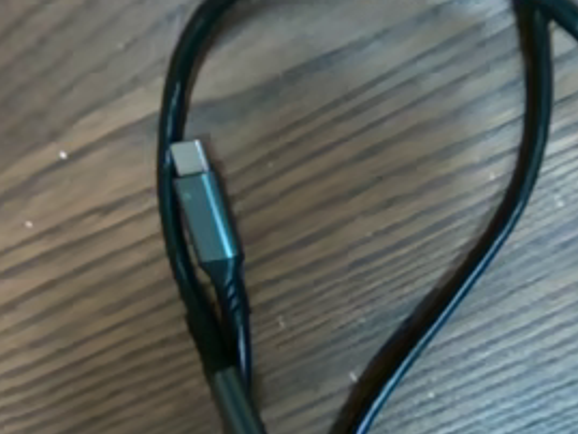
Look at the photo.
The spot at pixel (553, 280) lies at roughly 16cm from the camera.
The spot at pixel (469, 20) lies at roughly 15cm from the camera.
The spot at pixel (349, 205) lies at roughly 16cm from the camera.
The spot at pixel (46, 383) lies at roughly 18cm from the camera.
The spot at pixel (437, 359) lies at roughly 17cm from the camera.
The spot at pixel (213, 125) lies at roughly 17cm from the camera.
The range from the camera to the spot at pixel (364, 108) is 16cm.
The straight-line distance between the spot at pixel (469, 20) and the spot at pixel (364, 108) is 3cm.
